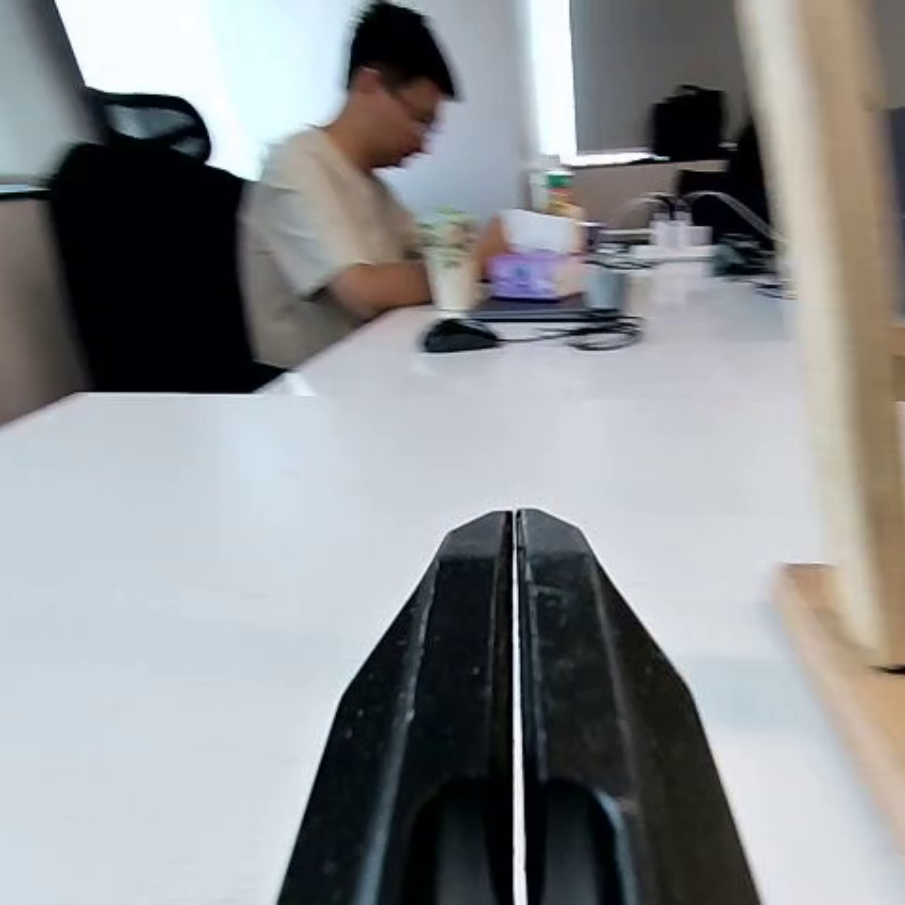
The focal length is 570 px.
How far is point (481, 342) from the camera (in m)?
0.731
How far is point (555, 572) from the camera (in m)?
0.072
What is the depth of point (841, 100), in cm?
15.1
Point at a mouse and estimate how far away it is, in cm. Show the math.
Pixel: (445, 338)
Edge pixels: (423, 336), (498, 336)
Size in the image = 498 - 423 = 75 px
Actual size ≈ 9.7 cm
Distance from the camera = focal length * actual size / size in the image = 570 * 9.7 / 75 = 73.7 cm
